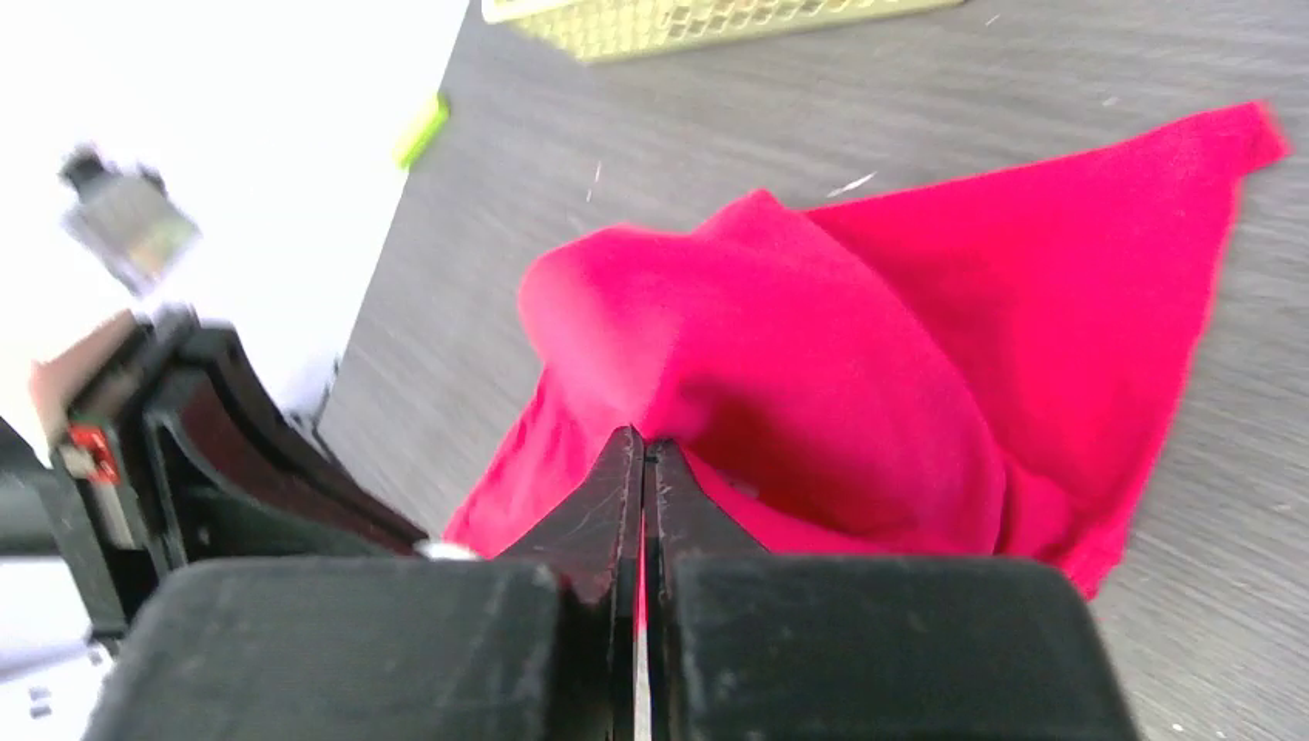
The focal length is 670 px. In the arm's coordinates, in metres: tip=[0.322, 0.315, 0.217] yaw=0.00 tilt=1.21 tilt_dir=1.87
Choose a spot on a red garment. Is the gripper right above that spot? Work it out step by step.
Red garment: pixel (1016, 320)
Spot straight below the gripper: (924, 489)
Gap right in the image ≈ 0.046 m
Gap up in the image ≈ 0.069 m
Image right, in the arm's axes = (cos(yaw), sin(yaw)) = (cos(0.00), sin(0.00)) = (1.000, 0.000)
Image up, in the arm's axes = (-sin(yaw), cos(yaw)) = (0.000, 1.000)
Move = gap right * image right + gap up * image up = 0.046 * (1.000, 0.000) + 0.069 * (0.000, 1.000) = (0.046, 0.069) m
Goal = tip + move = (0.322, 0.315) + (0.046, 0.069) = (0.368, 0.384) m
Length of the move = sqrt(0.046^2 + 0.069^2) = 0.083 m
Lined up (within 0.02 m)? 0.083 >= 0.02, so no
